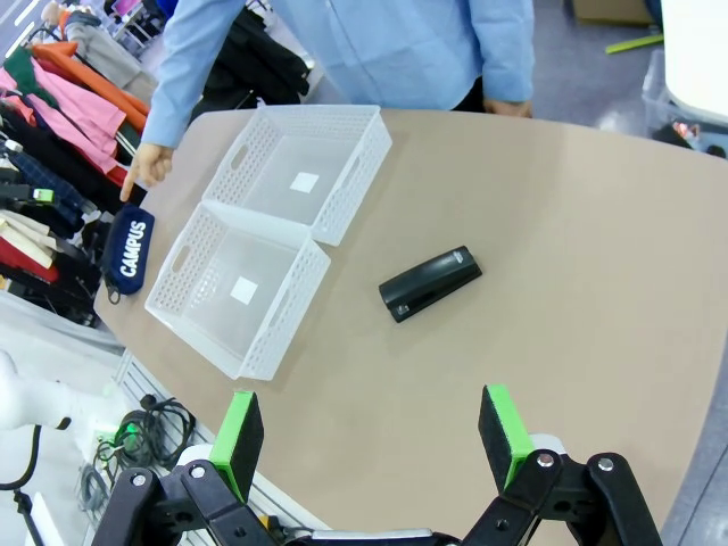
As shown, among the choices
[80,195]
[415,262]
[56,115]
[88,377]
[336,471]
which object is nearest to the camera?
[336,471]

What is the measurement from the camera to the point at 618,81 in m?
1.45

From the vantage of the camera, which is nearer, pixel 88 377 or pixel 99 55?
pixel 88 377

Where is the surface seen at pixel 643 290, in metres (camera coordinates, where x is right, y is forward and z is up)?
(0.299, 0.373, -0.010)

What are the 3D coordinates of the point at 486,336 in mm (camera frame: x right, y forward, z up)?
(135, 443, -61)

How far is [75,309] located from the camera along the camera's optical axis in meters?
2.54

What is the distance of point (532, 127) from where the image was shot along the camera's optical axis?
1.682 feet

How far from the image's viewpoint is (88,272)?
261.5cm

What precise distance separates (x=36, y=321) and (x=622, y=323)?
234.4 centimetres

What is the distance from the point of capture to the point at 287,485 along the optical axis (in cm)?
48.2

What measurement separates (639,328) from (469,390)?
0.650 feet

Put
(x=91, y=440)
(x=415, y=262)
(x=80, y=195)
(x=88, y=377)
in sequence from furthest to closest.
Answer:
(x=88, y=377) > (x=80, y=195) > (x=91, y=440) > (x=415, y=262)

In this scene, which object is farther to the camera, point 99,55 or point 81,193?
point 99,55

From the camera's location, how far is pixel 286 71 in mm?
2146

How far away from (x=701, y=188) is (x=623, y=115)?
4.431 ft

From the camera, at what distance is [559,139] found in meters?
0.49

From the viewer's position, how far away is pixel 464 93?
644 mm

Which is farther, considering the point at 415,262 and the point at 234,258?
the point at 234,258

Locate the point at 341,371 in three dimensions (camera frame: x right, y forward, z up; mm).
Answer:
(-29, 512, -113)

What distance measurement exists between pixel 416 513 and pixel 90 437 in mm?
817

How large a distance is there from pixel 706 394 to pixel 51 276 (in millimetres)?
2317

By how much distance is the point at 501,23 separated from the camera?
468 millimetres

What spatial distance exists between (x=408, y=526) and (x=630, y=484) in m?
0.38
